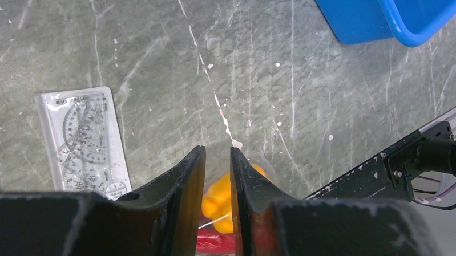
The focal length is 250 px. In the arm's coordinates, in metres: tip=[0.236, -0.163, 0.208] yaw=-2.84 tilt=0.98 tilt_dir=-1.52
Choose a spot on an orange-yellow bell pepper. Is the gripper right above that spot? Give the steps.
Orange-yellow bell pepper: at (216, 198)
Where the gripper would land: (172, 138)
Error right in the picture ≈ 0.044 m
Error up in the picture ≈ -0.068 m
Picture right, in the arm's axes = (cos(yaw), sin(yaw)) = (cos(-2.84), sin(-2.84)) = (-0.955, -0.297)
Picture up, in the arm's axes = (-sin(yaw), cos(yaw)) = (0.297, -0.955)
Move = error right × picture right + error up × picture up = 0.044 × (-0.955, -0.297) + (-0.068) × (0.297, -0.955) = (-0.062, 0.052) m
Goal = tip + move = (0.236, -0.163) + (-0.062, 0.052) = (0.174, -0.111) m
Distance to move = √((-0.062)² + 0.052²) = 0.081 m
Lined up (within 0.02 m)? 0.081 ≥ 0.02, so no
